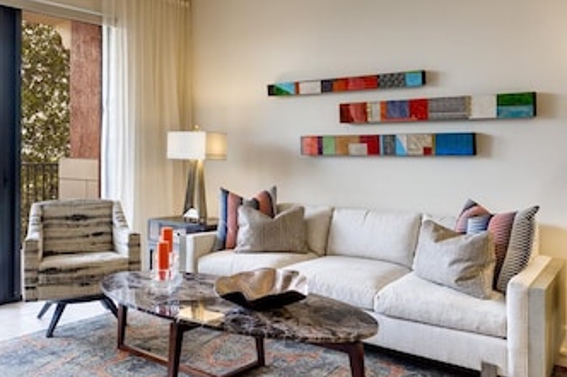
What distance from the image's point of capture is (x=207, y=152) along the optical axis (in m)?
4.51

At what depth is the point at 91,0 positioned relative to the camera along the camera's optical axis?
4.31 meters

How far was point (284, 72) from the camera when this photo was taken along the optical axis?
4558 mm

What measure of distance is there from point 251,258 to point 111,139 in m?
1.68

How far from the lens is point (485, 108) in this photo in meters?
3.63

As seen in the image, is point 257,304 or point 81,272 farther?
point 81,272

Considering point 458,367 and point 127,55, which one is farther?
point 127,55

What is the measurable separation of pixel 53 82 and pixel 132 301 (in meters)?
2.45

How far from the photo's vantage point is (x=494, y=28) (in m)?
3.62

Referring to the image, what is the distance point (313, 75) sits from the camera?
14.4ft

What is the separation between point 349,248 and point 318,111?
115 cm

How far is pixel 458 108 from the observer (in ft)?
12.2

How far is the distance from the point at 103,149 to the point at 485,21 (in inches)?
118

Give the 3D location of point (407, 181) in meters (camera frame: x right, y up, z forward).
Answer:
(0.85, 0.05, 3.98)

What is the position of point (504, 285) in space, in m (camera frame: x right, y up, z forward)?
(1.12, -0.50, 2.99)

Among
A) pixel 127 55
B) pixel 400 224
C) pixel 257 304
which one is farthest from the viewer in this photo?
pixel 127 55

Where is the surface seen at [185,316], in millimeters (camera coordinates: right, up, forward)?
(-430, -553, 2376)

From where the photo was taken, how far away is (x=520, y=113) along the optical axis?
3.50 meters

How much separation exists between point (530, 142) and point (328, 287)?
1.53 m

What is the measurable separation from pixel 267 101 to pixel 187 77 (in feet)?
3.16

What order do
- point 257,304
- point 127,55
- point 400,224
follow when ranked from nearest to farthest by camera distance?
point 257,304, point 400,224, point 127,55

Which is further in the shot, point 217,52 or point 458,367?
point 217,52

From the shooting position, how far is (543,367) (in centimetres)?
264
